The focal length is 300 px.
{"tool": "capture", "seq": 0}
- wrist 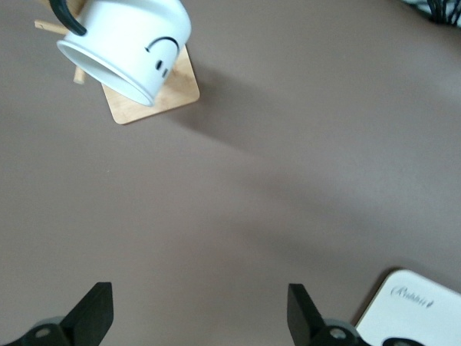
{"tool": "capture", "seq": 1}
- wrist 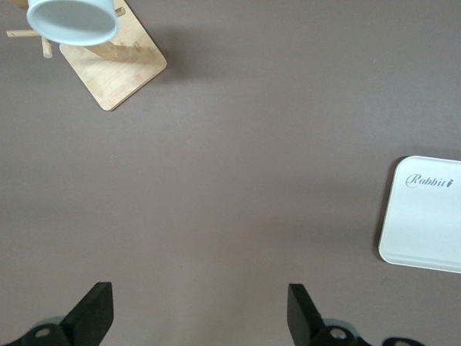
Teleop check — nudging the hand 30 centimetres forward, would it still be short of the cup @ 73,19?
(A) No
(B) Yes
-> (A) No
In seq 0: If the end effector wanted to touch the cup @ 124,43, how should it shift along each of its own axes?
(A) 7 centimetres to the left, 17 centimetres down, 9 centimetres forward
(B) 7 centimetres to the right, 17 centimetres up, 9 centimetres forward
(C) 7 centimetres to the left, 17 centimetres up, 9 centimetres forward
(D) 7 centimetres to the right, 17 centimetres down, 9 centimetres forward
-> (C) 7 centimetres to the left, 17 centimetres up, 9 centimetres forward
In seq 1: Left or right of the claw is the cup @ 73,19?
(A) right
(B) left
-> (B) left
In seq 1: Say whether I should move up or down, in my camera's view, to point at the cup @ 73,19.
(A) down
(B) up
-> (B) up
